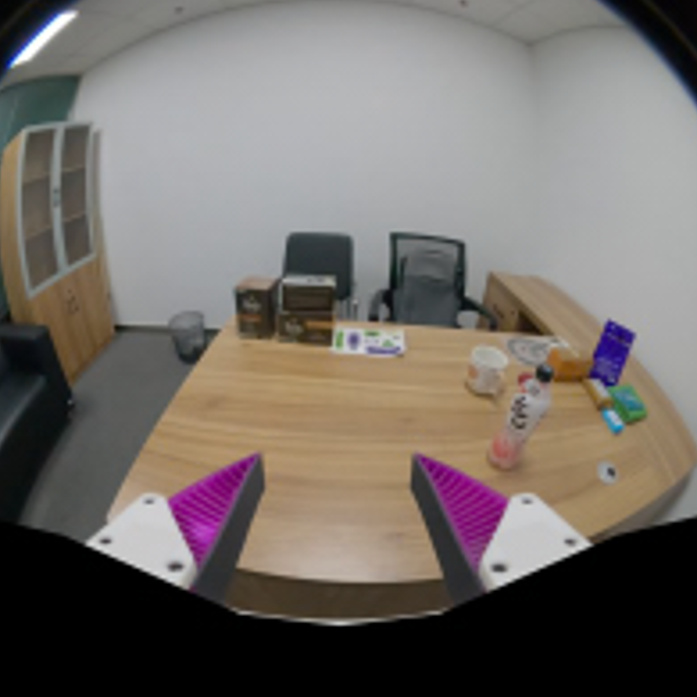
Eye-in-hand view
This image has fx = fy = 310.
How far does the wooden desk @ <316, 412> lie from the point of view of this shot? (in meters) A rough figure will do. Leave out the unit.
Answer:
0.6
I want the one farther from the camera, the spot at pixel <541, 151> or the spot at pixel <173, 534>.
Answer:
spot at pixel <541, 151>
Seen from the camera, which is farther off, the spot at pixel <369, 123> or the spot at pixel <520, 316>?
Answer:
spot at pixel <369, 123>
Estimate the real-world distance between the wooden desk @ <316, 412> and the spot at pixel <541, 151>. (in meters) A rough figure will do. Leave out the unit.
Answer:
2.1
